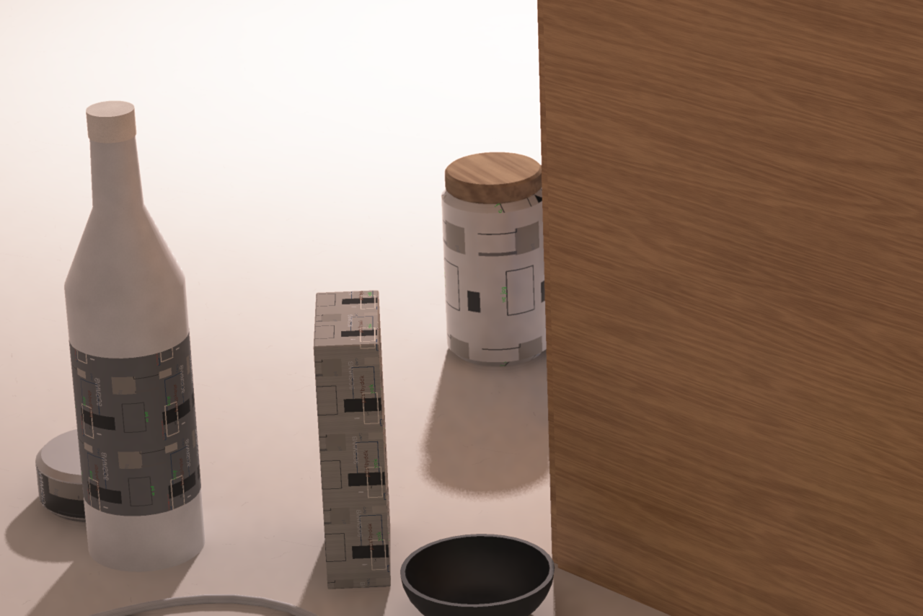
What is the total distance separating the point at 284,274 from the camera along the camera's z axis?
2.453 metres

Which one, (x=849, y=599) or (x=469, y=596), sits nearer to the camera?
(x=849, y=599)

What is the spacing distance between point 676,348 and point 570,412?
4.41 inches

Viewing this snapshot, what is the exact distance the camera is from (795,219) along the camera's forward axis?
5.740 ft

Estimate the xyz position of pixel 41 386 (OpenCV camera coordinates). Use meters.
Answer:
(-0.306, 0.057, 2.274)

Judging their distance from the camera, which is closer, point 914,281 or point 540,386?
point 914,281

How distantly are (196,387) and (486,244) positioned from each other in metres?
0.235

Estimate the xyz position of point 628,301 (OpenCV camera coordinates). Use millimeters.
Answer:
(100, -4, 1866)

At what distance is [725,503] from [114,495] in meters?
0.398

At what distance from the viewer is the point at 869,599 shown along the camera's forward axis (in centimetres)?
179.9

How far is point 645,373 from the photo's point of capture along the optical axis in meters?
1.875

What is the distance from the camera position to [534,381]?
225.0 centimetres

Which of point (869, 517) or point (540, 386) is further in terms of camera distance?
point (540, 386)

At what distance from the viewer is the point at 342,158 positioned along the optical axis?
2689 millimetres

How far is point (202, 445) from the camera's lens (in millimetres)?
2173

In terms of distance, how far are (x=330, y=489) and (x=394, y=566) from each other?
0.276 ft

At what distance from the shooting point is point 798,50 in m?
1.709
